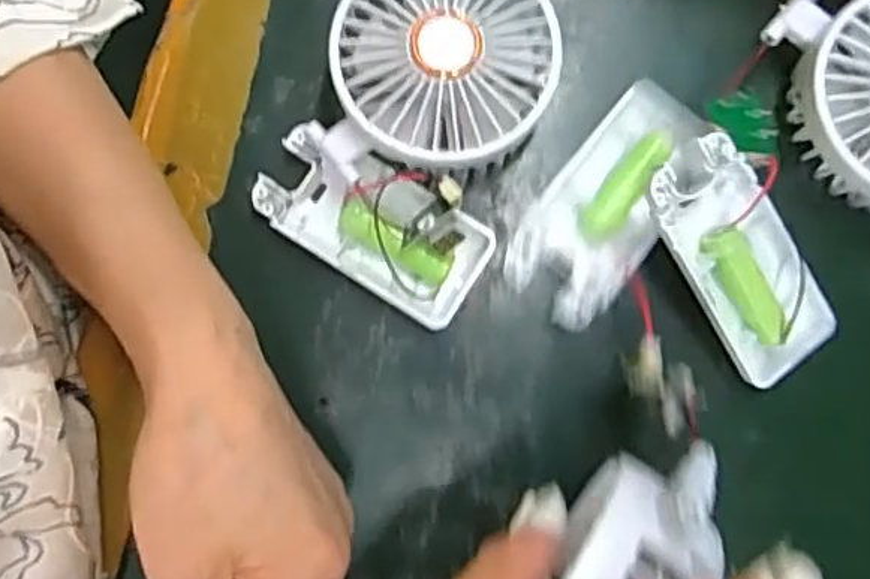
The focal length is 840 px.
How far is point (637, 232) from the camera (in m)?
0.332
